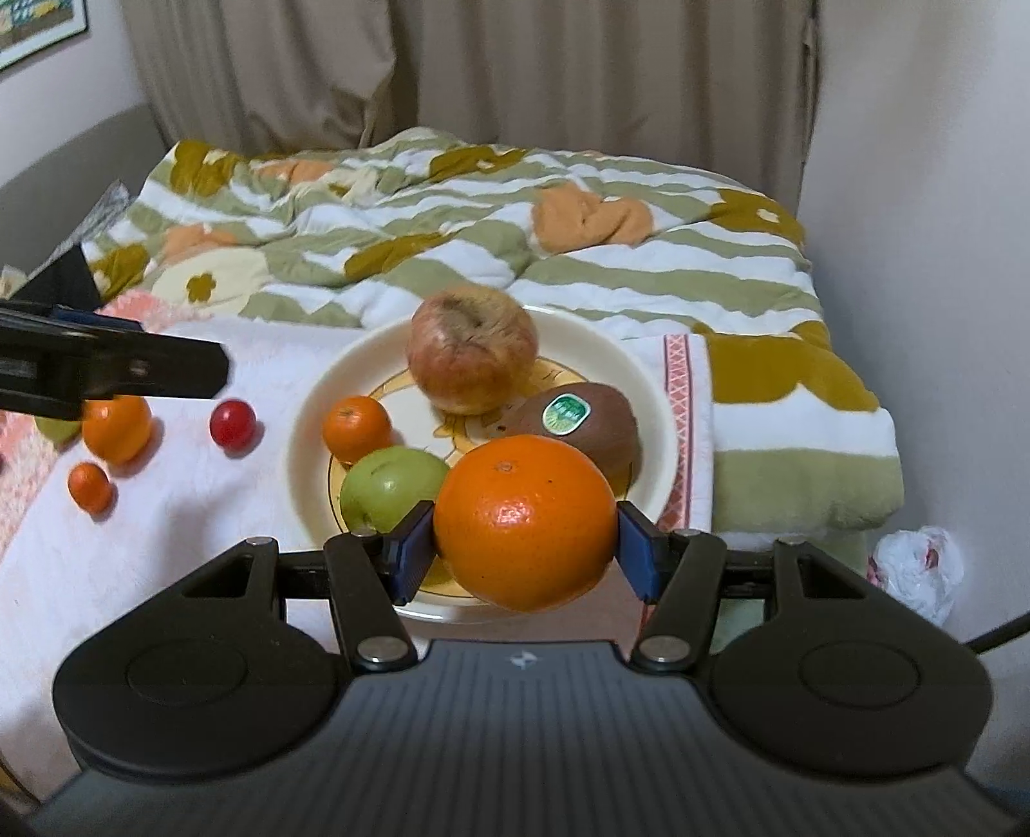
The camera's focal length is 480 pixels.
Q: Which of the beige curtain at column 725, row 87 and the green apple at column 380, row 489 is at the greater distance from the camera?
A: the beige curtain
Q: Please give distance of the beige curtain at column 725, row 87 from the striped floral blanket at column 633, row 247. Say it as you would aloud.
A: seventy-two centimetres
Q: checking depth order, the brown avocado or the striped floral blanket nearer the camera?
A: the brown avocado
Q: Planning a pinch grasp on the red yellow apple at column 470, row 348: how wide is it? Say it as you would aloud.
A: seven centimetres
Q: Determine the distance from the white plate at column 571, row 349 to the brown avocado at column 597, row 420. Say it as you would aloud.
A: eight centimetres
